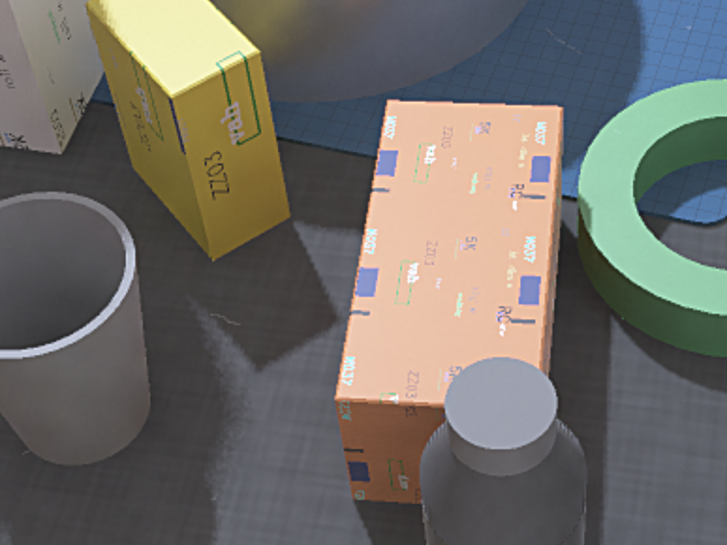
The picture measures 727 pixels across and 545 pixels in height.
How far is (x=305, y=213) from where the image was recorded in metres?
0.619

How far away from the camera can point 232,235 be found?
1.980 feet

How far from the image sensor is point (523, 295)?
0.507 meters

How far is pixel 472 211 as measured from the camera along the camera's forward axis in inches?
20.93

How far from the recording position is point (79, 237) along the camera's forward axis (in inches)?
21.17

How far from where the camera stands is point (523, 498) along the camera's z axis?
0.426m

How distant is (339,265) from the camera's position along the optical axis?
1.969 feet

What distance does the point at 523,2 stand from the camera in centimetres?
67.7
